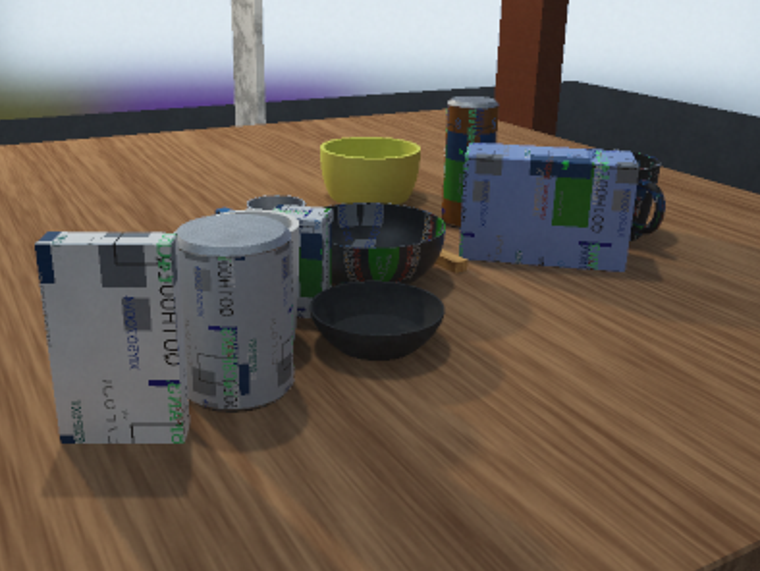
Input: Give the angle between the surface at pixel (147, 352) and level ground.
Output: around 90 deg
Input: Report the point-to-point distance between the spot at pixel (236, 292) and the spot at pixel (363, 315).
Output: around 17.7 centimeters
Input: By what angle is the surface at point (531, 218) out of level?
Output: around 90 deg
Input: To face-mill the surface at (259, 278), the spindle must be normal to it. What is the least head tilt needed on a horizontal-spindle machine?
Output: around 0 deg
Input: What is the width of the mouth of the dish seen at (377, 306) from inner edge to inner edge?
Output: around 9.6 centimeters
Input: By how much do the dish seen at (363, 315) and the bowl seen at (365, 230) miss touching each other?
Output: around 2.1 centimeters
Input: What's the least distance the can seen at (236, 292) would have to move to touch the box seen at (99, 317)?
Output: around 1.7 centimeters
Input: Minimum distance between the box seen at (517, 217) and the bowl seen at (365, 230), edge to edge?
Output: around 3.2 centimeters
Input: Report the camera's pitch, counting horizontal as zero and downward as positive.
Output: around 22 deg
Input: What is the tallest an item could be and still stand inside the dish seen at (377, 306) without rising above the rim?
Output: around 2.3 centimeters
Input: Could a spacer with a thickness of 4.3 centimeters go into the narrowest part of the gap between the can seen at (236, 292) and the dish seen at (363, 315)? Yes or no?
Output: no
